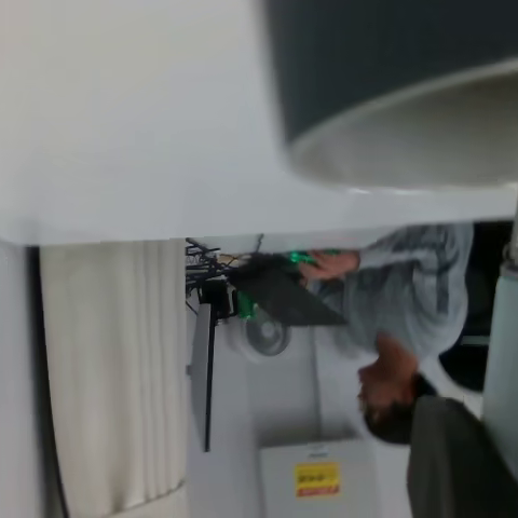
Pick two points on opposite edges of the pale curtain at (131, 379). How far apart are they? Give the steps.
Real span ≈ 18.8 cm
Edge pixels: (50, 382), (188, 378)
Apparent span = sqrt((188 - 50)^2 + (382 - 378)^2) = 138 px
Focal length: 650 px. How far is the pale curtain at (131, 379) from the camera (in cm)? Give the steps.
Distance = focal length * real span / apparent span = 650 * 18.8 / 138 = 88.6 cm
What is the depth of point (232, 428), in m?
3.045
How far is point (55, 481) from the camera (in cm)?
85.1
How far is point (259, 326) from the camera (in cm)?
300.8
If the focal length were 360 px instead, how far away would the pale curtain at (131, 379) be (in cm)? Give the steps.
Distance = focal length * real span / apparent span = 360 * 18.8 / 138 = 49.0 cm
